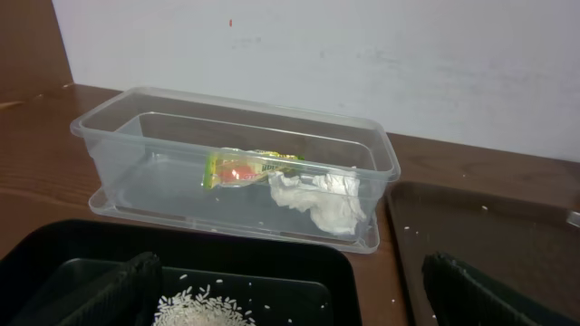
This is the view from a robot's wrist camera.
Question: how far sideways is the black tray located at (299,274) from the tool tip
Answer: right 0.008 m

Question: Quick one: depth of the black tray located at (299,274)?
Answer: 0.280 m

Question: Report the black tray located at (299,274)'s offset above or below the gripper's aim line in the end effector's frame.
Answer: down 0.146 m

